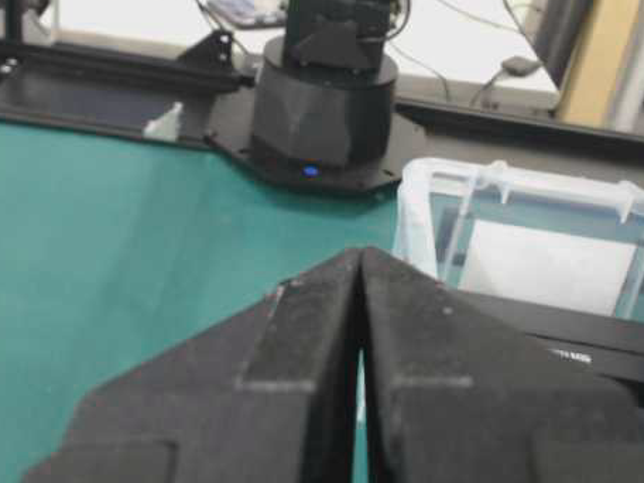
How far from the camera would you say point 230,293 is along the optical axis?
54.9 centimetres

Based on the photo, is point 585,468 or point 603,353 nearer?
point 585,468

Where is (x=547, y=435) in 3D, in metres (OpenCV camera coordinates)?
(0.020, 0.017, 0.081)

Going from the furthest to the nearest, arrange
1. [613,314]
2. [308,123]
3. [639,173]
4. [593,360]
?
1. [639,173]
2. [308,123]
3. [613,314]
4. [593,360]

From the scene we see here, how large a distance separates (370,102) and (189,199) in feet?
0.467

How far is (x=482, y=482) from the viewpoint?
77 mm

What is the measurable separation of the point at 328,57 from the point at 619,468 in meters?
0.561

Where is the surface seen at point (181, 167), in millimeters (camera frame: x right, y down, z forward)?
(-103, -54, 676)

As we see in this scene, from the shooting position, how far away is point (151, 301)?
0.534 m

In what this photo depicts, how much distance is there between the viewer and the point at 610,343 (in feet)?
1.506

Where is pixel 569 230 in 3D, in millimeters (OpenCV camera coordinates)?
(129, -6, 474)

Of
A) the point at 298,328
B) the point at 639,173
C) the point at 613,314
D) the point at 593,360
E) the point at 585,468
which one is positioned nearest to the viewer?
the point at 585,468

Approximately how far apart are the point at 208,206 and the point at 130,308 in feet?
0.418

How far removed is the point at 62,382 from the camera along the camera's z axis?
1.536 feet

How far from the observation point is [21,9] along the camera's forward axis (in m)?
0.790

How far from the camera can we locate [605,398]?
0.086 metres

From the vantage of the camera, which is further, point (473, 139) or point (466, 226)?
point (473, 139)

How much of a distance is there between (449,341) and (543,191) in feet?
1.194

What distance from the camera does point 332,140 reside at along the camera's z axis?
25.45 inches

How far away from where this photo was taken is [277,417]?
0.085 meters

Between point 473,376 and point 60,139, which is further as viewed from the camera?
point 60,139

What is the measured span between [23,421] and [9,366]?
0.042 m

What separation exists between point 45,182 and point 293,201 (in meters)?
0.169
